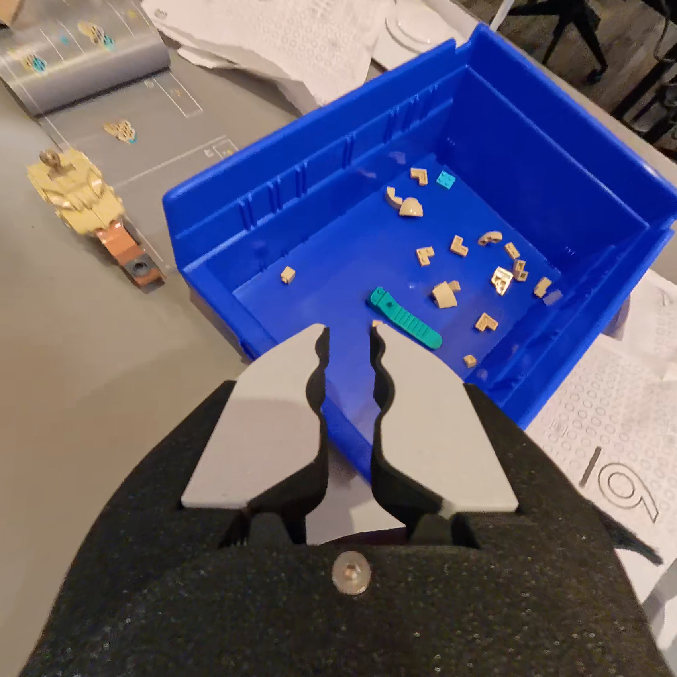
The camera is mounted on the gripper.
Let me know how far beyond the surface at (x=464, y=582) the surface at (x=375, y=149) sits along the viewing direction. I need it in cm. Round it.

22

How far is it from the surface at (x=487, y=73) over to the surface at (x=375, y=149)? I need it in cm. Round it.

11

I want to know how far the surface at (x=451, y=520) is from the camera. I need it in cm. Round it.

6

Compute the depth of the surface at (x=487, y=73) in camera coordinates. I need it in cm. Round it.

27

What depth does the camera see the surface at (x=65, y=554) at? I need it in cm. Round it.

20

